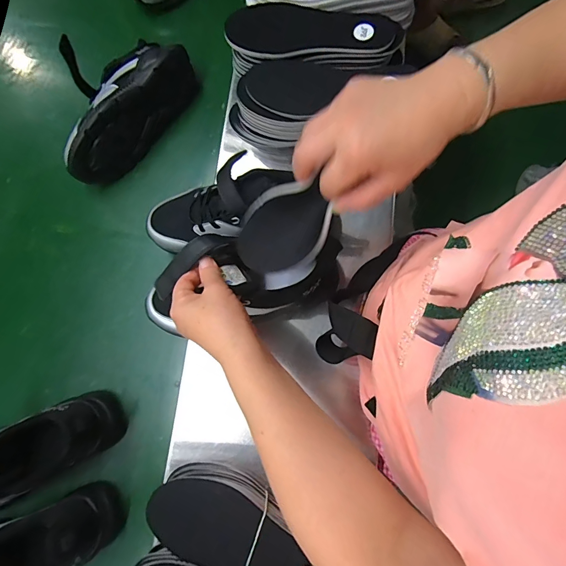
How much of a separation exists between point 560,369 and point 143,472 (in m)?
0.457

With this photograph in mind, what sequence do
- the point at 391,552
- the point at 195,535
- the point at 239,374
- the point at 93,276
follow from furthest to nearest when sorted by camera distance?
the point at 93,276, the point at 195,535, the point at 239,374, the point at 391,552

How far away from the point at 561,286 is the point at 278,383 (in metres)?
0.194

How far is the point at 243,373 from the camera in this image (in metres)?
0.289

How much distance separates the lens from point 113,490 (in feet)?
1.435

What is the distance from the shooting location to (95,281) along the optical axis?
1.638 feet

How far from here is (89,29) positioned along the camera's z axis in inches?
32.27

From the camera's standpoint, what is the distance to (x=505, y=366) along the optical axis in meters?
0.168

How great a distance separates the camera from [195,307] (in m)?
0.317

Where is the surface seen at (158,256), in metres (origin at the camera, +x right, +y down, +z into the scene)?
(-0.169, -0.036, 0.498)

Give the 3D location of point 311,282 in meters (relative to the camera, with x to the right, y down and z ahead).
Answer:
(0.030, 0.000, 0.392)

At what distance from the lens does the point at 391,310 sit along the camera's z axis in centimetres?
29.8

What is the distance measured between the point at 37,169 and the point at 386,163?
1.680ft

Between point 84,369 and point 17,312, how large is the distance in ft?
0.417

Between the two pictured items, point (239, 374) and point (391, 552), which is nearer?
point (391, 552)

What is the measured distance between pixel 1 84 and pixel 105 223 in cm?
27.1

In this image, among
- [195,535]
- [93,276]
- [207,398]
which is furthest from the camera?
[93,276]

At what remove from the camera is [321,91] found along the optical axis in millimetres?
452

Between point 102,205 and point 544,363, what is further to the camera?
point 102,205

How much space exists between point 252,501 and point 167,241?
0.968ft

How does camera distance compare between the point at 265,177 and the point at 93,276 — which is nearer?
the point at 265,177

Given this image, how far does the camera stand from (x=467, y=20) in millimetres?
1549

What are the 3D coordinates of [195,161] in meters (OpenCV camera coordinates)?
(-0.126, -0.174, 0.529)
